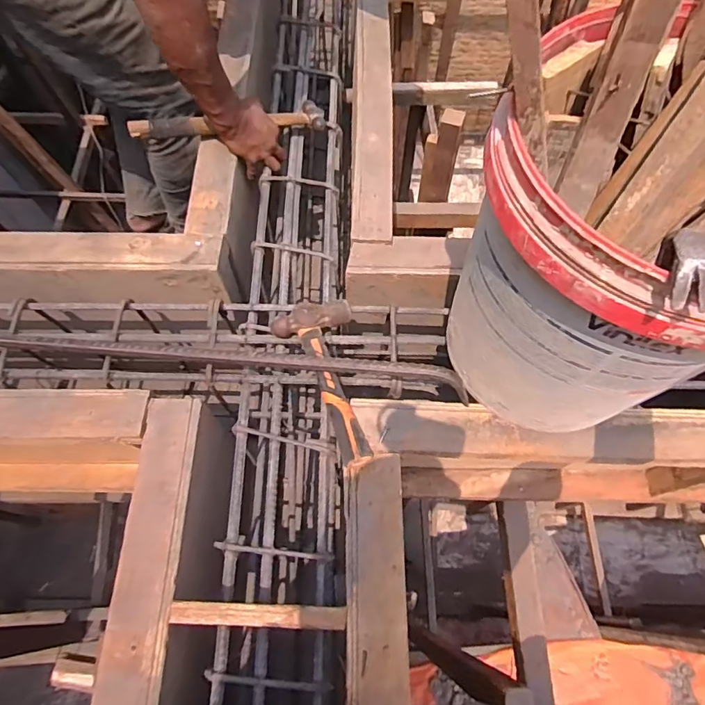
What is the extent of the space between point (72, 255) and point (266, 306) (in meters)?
0.32

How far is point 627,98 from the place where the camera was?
0.36 metres

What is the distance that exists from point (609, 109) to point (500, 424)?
0.39 metres

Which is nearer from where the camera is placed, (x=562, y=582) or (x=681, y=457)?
(x=681, y=457)

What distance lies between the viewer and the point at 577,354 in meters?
0.43

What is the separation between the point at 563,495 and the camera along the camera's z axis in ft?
3.16

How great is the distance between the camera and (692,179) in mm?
411

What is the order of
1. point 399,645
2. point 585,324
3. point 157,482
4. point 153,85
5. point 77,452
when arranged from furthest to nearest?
point 77,452 > point 153,85 > point 157,482 > point 399,645 > point 585,324

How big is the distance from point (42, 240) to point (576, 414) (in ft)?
2.70

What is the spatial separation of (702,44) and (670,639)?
1.64 metres

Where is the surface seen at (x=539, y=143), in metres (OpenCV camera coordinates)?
(0.140, -0.156, 0.361)

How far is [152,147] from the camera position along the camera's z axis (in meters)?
0.97

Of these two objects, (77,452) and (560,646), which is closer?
(77,452)

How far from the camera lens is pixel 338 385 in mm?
652

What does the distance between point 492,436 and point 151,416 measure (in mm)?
457

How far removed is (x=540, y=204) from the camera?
0.35 m

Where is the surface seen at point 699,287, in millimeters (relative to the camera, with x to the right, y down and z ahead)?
(213, -40, 297)

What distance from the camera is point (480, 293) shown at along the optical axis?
0.51 m

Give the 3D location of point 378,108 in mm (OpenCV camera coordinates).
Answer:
(48, -448, 887)

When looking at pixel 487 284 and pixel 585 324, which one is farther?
pixel 487 284

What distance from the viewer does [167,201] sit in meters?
1.16

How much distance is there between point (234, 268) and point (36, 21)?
430 millimetres

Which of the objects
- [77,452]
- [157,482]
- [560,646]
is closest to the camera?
[157,482]
